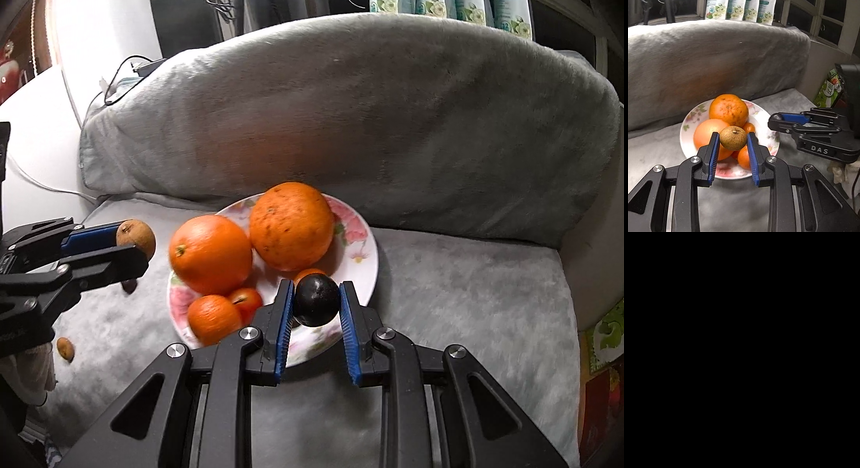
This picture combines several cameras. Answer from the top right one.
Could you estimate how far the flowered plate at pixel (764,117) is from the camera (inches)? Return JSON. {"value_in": 10.1}
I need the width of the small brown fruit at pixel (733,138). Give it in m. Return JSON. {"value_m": 0.025}
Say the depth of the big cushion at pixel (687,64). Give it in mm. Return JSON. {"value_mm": 185}
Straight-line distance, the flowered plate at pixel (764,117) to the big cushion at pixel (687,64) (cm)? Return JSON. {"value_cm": 18.2}
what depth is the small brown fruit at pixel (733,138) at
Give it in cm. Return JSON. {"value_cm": 10.9}
